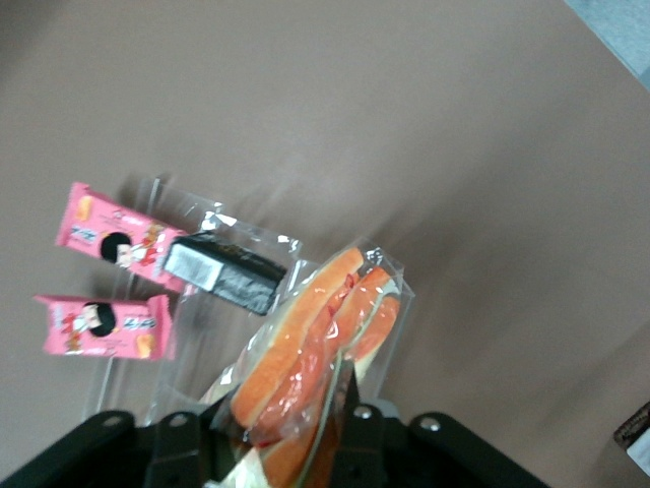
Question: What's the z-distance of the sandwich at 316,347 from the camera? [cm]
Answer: 13.1

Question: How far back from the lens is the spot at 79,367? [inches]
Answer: 16.3

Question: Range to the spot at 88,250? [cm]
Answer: 32.9

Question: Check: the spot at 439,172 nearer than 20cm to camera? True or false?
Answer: false

